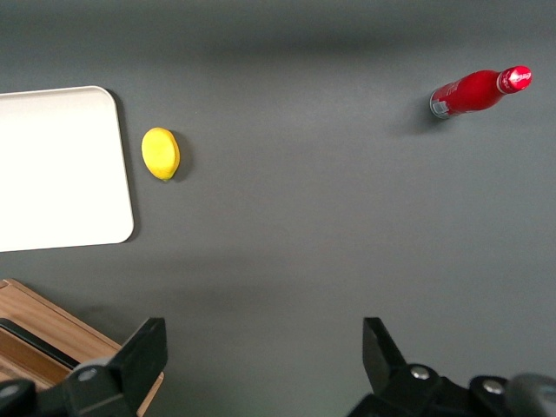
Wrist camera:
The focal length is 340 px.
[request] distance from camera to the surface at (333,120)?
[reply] 22.3 inches from the camera.
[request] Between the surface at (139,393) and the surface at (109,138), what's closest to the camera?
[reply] Looks like the surface at (139,393).
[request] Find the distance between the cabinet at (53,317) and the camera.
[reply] 23.5 inches from the camera.
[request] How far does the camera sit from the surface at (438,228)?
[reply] I'd estimate 23.4 inches.
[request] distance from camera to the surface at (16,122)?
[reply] Close to 22.4 inches.
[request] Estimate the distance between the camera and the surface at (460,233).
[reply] Estimated at 23.5 inches.
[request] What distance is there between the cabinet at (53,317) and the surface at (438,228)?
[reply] ~27.9 inches
